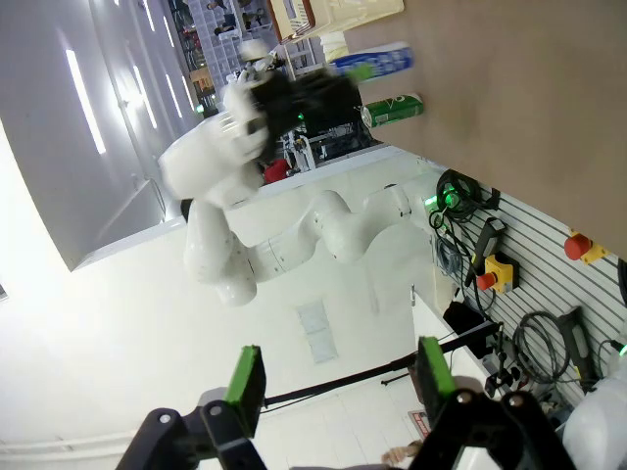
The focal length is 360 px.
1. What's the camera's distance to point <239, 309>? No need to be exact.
2.1 metres
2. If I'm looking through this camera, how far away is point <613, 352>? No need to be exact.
0.4 metres
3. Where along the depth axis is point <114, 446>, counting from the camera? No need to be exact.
2.4 metres
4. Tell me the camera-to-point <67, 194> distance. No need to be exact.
2.0 metres
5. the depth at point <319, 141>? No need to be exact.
3.4 metres
